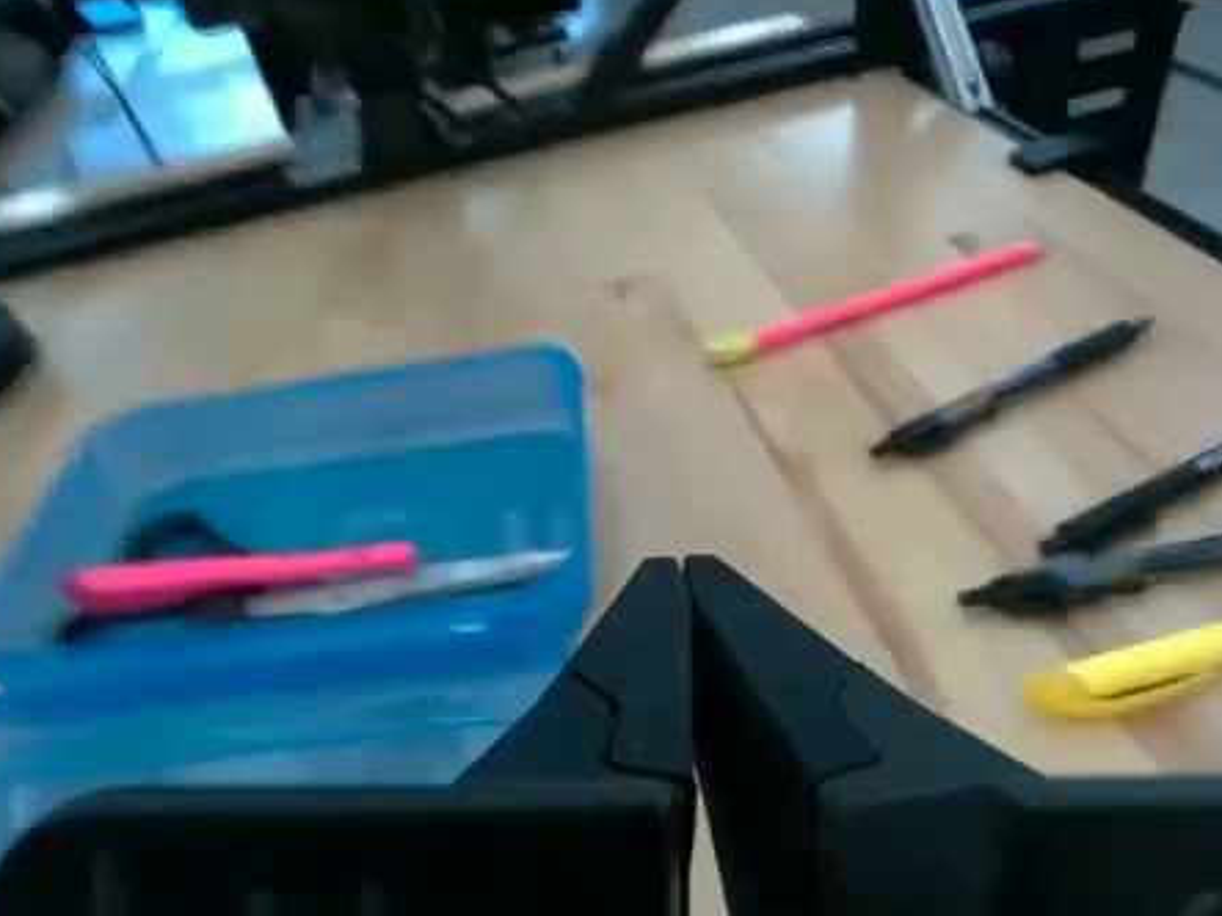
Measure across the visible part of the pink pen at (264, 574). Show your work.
True span ≈ 13.7 cm
Endpoints: (65, 594), (417, 559)
Span in the image = √((417 − 65)² + (594 − 559)²) = 354 px
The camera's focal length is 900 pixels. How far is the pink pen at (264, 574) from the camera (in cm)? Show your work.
Distance from the camera = focal length × true span ÷ span in the image = 900 × 13.7 ÷ 354 = 34.8 cm
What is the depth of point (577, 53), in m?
0.721
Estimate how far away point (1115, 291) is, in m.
0.414
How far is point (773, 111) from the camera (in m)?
0.667
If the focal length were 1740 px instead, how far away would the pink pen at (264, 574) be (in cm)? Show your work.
Distance from the camera = focal length × true span ÷ span in the image = 1740 × 13.7 ÷ 354 = 67.3 cm
